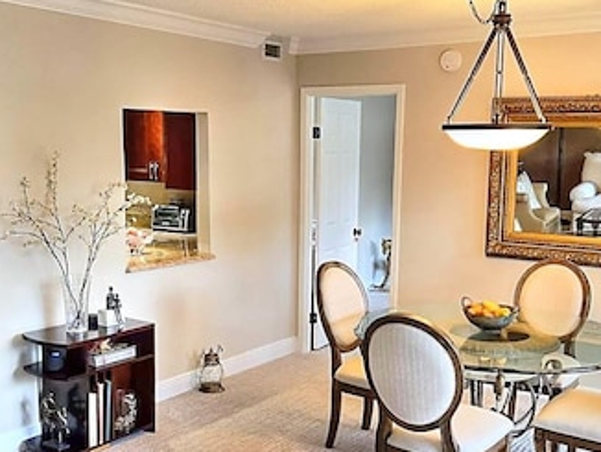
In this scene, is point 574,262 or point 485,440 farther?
point 574,262

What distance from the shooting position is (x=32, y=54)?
13.5ft

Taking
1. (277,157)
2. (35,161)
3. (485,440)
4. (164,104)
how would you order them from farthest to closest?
(277,157) → (164,104) → (35,161) → (485,440)

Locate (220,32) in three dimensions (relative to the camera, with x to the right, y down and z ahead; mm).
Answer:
(-531, -1274, 5249)

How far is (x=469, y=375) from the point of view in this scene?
3.68 m

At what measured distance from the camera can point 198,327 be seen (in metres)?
5.34

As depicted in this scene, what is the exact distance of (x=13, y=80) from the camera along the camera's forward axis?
13.2 ft

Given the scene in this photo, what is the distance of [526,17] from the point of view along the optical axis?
4843 mm

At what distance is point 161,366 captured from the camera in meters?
5.07

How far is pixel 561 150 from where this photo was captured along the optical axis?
4.90m

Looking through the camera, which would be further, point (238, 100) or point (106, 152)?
point (238, 100)

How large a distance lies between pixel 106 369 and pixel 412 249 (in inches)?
94.4

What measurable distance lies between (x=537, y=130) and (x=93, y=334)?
2.51 meters

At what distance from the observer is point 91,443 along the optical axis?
4.11 m

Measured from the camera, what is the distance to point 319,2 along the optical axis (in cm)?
433

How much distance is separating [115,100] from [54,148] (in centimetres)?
53

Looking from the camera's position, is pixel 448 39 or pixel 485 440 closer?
pixel 485 440

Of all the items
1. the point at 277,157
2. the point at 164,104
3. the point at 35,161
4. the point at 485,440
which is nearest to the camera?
the point at 485,440

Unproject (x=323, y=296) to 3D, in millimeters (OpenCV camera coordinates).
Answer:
(130, 399, 4336)

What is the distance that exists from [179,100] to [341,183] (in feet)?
6.14

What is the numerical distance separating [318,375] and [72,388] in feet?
6.62

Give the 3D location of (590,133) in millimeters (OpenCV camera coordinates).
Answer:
(1784, -559, 4789)

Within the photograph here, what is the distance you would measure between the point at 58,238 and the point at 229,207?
1.51 metres
